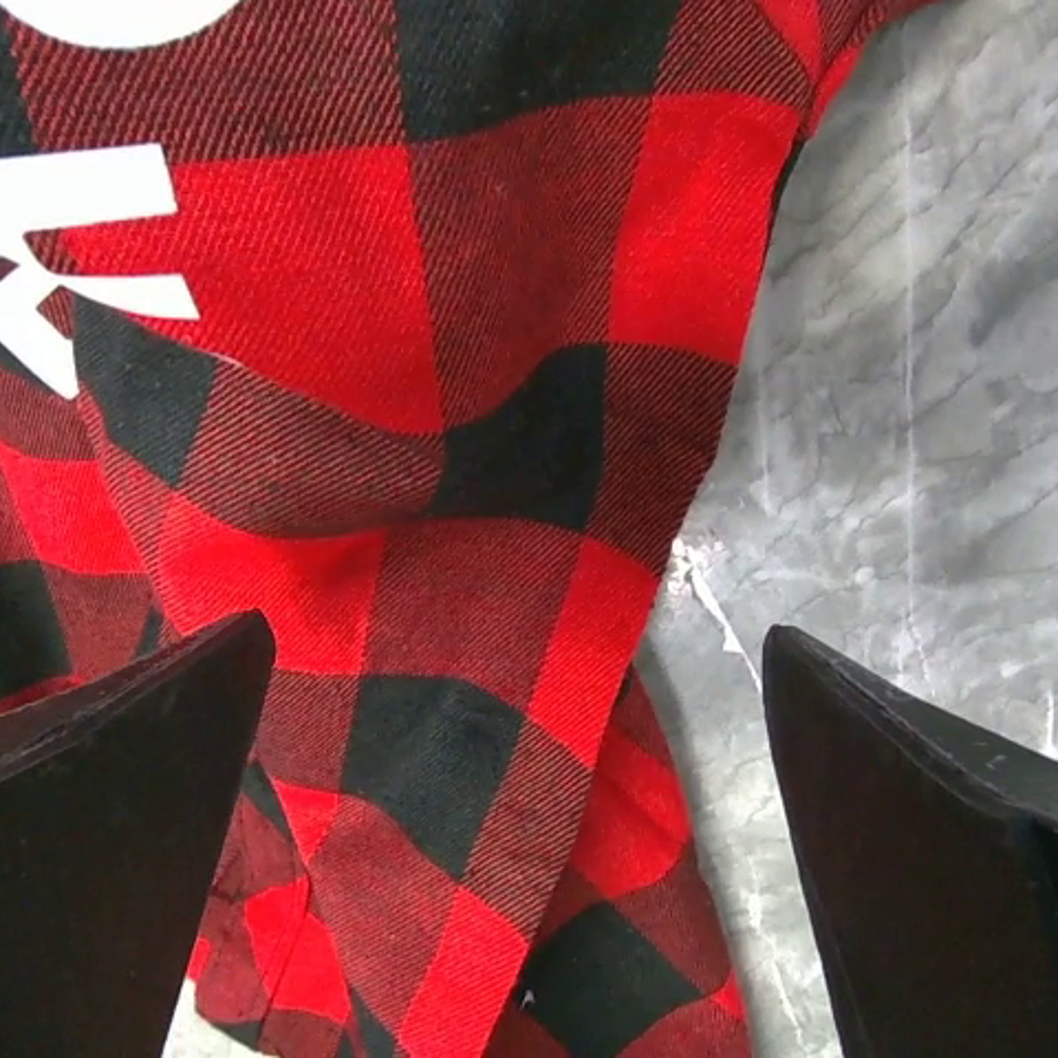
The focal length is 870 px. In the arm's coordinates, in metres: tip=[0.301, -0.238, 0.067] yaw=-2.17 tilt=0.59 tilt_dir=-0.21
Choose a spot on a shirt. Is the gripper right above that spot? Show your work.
Shirt: pixel (508, 333)
Going straight down, the gripper lands at: (536, 604)
Gap right in the image ≈ 0.003 m
Gap up in the image ≈ 0.053 m
Image right, in the arm's axes = (cos(yaw), sin(yaw)) = (cos(-2.17), sin(-2.17)) = (-0.564, -0.826)
Image up, in the arm's axes = (-sin(yaw), cos(yaw)) = (0.826, -0.564)
Move = gap right · image right + gap up · image up = 0.003 · (-0.564, -0.826) + 0.053 · (0.826, -0.564) = (0.042, -0.032) m
New position = tip + move = (0.301, -0.238) + (0.042, -0.032) = (0.343, -0.270) m
Length of the move = √(0.042² + (-0.032)²) = 0.053 m
Lined up (within 0.02 m)? 0.053 ≥ 0.02, so no
